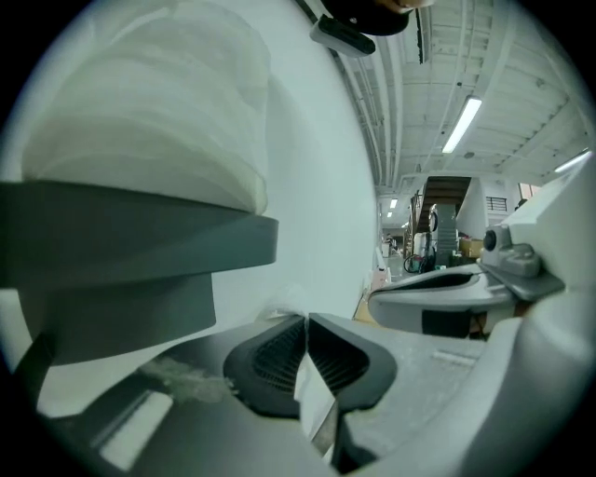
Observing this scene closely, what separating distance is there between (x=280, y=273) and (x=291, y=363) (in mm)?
141

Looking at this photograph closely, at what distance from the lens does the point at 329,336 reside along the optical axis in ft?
0.241

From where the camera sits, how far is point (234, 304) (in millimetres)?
142

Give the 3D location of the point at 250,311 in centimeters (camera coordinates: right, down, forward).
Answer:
(-6.3, 8.9, 16.1)

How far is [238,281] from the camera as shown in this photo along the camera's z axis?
15.0 centimetres

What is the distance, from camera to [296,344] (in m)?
0.088

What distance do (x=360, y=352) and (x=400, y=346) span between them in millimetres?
18

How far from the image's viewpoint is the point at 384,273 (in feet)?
3.065

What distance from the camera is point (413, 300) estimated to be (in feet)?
0.261

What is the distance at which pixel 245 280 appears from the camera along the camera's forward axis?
0.518ft

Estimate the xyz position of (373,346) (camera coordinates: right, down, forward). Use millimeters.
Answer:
(32, 46, 49)

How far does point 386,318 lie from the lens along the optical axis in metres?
0.100

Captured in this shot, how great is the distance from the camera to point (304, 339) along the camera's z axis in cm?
9.7

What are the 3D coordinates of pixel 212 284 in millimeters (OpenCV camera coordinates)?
(-86, 43, 123)

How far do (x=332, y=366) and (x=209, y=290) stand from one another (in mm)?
123
